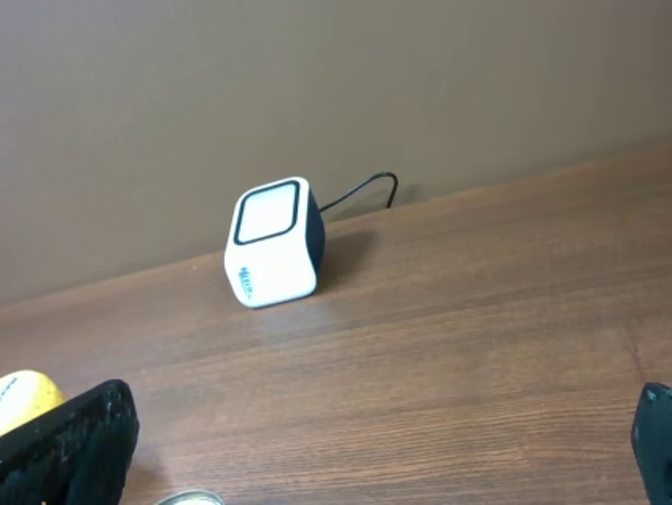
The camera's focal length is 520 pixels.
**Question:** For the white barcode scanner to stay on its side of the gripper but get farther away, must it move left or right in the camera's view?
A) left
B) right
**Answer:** A)

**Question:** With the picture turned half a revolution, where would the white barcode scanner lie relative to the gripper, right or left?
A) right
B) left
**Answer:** A)

